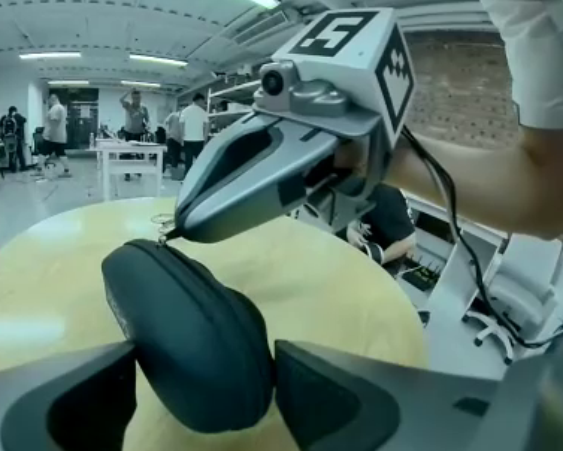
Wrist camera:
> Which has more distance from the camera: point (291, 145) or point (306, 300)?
point (306, 300)
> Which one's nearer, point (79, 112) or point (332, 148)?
point (332, 148)
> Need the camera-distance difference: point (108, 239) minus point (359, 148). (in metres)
approx. 0.116m
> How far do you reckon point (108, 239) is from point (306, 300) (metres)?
approx. 0.291m
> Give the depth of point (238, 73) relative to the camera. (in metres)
approx. 3.605m
